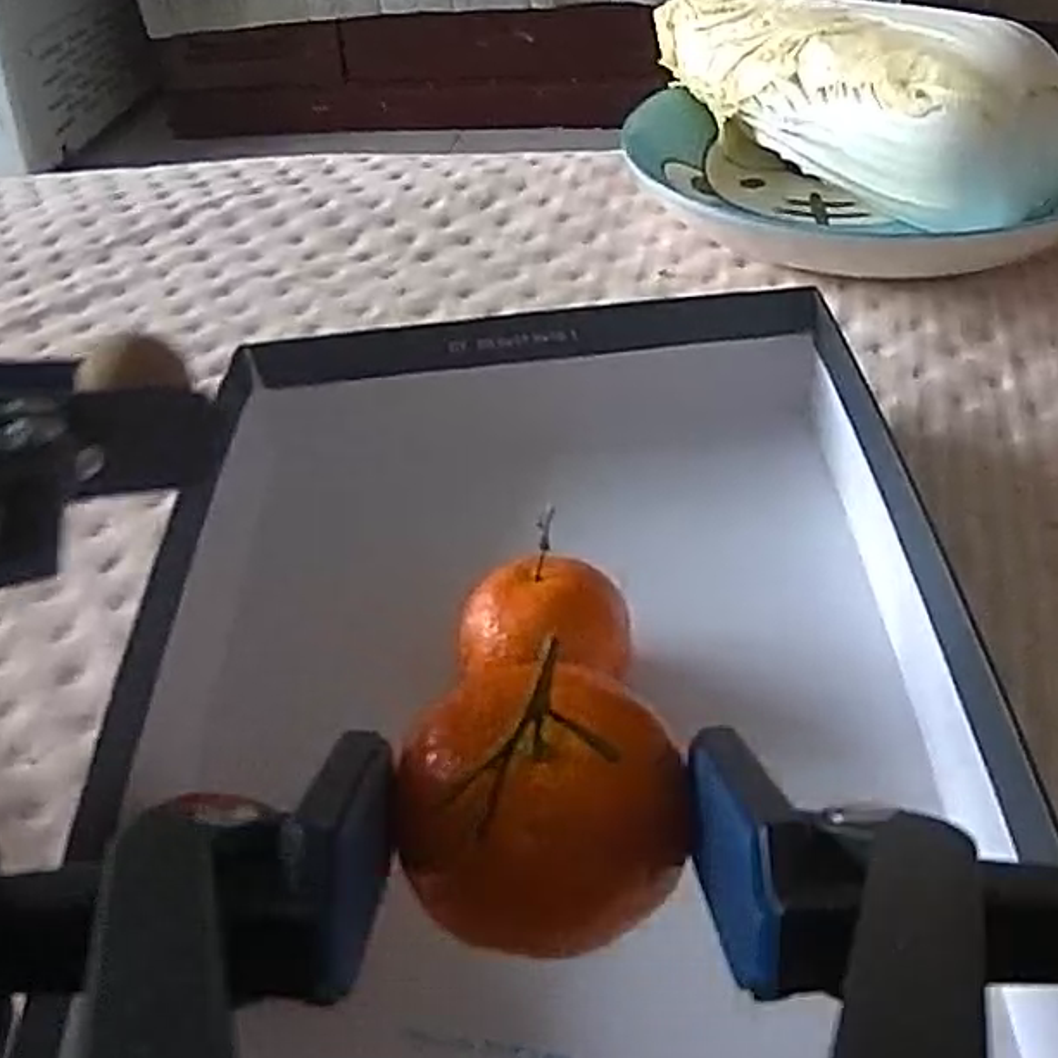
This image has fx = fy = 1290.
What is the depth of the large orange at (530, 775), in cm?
13.8
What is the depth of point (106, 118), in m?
2.045
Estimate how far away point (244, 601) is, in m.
0.328
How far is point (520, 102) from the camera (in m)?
1.858
